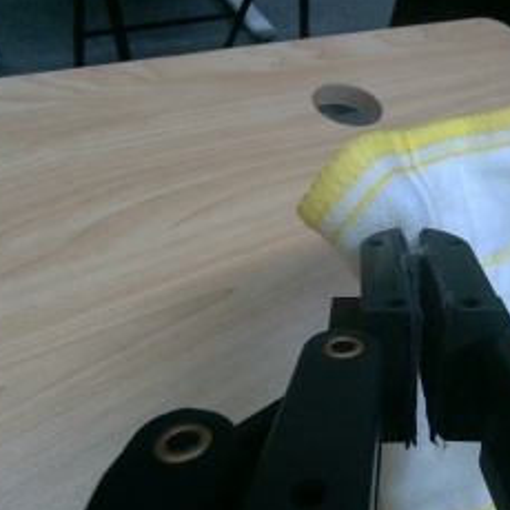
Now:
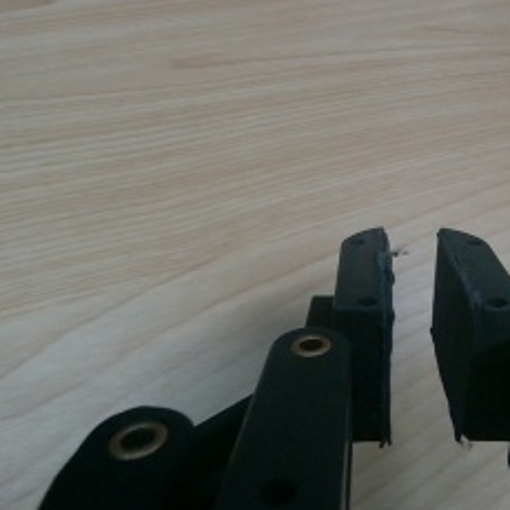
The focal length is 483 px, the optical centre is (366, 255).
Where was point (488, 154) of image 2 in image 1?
out of view
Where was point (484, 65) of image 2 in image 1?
hidden
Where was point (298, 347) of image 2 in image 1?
on the gripper
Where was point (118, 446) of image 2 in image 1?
on the gripper
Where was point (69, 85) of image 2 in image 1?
out of view
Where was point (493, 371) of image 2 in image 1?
on the gripper
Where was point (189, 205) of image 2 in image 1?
out of view
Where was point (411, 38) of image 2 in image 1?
hidden
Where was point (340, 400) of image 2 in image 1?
on the gripper
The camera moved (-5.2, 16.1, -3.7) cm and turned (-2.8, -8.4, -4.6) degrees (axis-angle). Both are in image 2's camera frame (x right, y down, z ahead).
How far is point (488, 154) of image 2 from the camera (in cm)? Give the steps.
In image 1: out of view, so can't triangulate
Depth by eye ≈ 18.5 cm
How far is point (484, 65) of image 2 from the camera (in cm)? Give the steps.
In image 1: hidden, so can't triangulate
Depth by eye ≈ 22.1 cm
